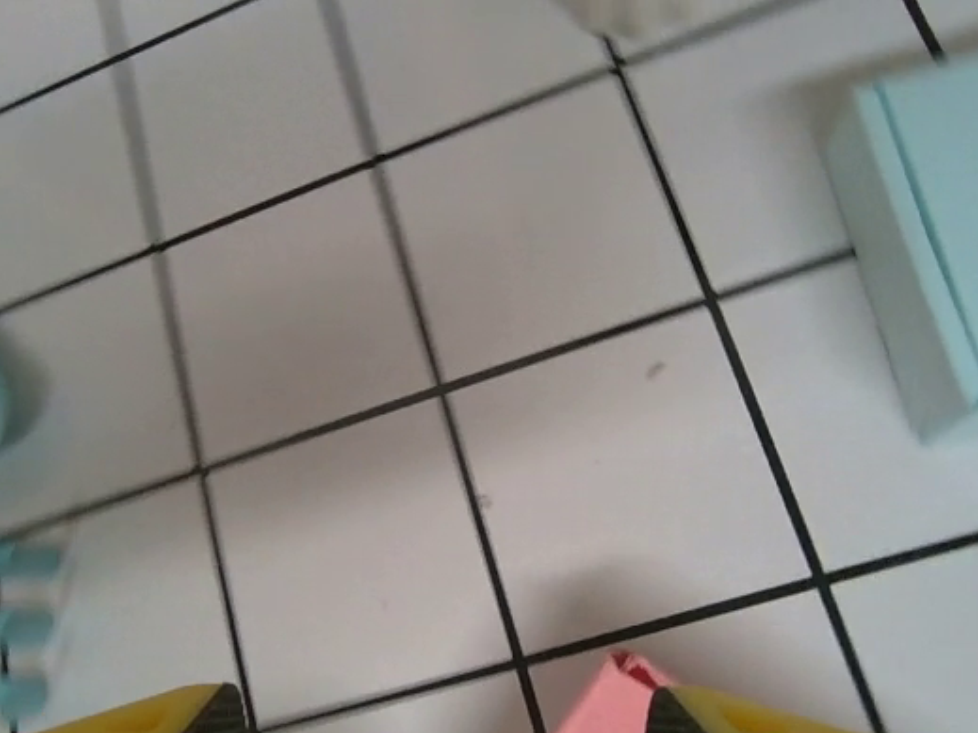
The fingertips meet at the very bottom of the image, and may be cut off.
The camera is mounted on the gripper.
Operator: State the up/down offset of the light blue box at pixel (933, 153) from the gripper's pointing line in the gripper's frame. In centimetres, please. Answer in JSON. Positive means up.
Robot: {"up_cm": 5.4}
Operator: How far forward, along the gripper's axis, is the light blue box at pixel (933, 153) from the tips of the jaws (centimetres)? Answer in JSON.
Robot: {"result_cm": 15.7}
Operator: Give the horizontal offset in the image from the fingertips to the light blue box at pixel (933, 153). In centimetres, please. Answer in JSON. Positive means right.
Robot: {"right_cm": 14.0}
